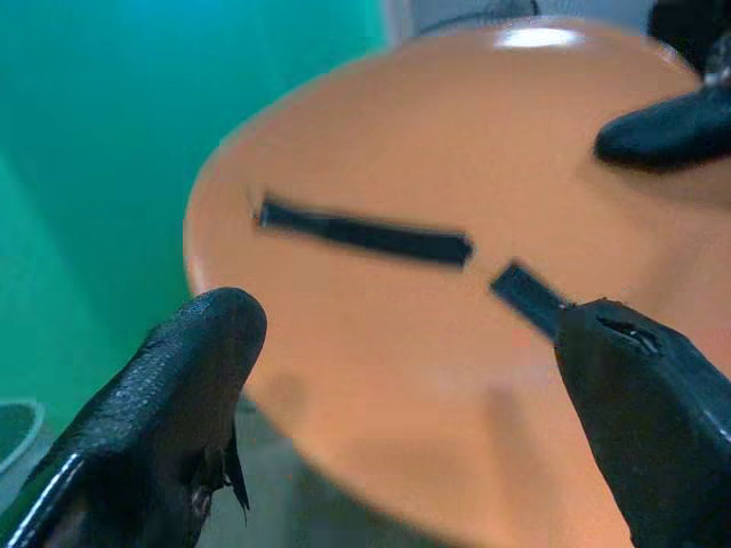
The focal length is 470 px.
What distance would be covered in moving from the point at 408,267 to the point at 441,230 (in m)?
0.025

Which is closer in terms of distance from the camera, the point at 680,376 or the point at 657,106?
the point at 680,376

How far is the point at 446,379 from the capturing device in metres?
0.157

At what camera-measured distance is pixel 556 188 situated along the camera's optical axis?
0.679ft

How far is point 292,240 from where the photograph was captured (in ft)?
0.641

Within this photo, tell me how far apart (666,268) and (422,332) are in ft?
0.323

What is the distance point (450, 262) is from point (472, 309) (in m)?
0.023

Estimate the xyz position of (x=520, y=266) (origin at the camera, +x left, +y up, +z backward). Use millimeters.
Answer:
(-62, 3, -191)

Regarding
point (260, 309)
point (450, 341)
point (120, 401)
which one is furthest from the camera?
point (450, 341)

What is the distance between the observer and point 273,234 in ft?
0.643

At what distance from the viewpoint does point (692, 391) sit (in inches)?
2.52

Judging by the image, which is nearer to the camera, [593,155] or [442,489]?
[442,489]

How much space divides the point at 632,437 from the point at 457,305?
0.107 meters

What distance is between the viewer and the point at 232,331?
8.8 centimetres

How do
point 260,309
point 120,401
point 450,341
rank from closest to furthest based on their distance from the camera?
point 120,401 → point 260,309 → point 450,341

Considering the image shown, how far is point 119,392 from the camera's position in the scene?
0.207 feet

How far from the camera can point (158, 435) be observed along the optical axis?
0.199 ft

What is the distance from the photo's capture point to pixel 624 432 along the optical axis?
7.7 cm

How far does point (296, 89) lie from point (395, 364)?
259 mm

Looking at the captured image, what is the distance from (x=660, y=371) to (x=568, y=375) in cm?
2.8

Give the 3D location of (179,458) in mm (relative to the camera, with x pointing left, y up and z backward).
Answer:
(27, -26, -66)

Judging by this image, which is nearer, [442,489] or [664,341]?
[664,341]

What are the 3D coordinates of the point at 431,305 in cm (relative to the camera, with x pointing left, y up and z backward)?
(-2.4, -1.2, -18.0)
